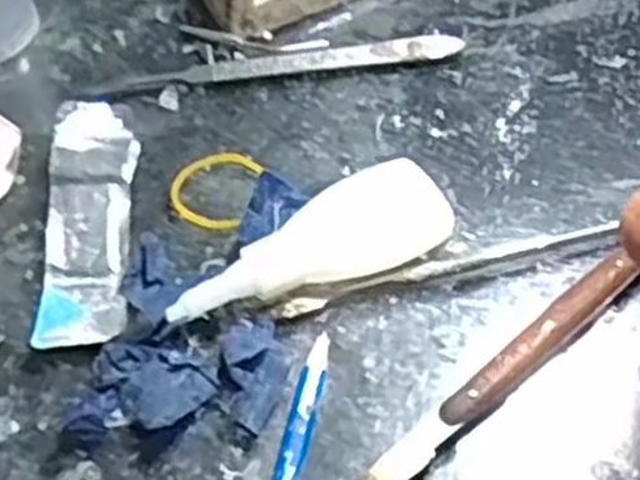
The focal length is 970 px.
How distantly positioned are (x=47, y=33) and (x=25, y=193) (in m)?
0.08

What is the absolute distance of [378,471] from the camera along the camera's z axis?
26.0 cm

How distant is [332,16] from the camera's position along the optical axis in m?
0.38

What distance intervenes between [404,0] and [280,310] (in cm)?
14.9

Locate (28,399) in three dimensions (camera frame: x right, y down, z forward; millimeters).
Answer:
(-83, 45, 287)

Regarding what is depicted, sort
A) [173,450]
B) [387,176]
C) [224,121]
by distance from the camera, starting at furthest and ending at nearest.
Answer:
[224,121] → [387,176] → [173,450]

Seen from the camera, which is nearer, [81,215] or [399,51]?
[81,215]

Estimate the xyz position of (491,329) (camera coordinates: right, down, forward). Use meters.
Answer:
(0.052, 0.027, 0.291)

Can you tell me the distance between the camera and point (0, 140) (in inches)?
13.26

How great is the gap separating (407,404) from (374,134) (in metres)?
0.10

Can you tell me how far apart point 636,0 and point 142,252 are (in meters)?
0.21

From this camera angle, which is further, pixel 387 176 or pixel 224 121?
pixel 224 121

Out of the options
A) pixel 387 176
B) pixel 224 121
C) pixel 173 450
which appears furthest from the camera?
pixel 224 121

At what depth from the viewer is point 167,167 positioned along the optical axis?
1.100ft

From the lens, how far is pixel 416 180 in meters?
0.31

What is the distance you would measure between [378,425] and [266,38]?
162 mm

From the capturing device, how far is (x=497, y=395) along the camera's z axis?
0.884 feet

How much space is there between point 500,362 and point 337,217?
0.221 feet

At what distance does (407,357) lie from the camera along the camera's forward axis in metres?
0.29

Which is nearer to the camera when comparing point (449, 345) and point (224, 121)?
point (449, 345)

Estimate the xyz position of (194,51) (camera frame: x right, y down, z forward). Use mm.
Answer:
(-47, -71, 365)

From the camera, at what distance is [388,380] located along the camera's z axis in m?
0.28

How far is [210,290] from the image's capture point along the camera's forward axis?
28.8 cm
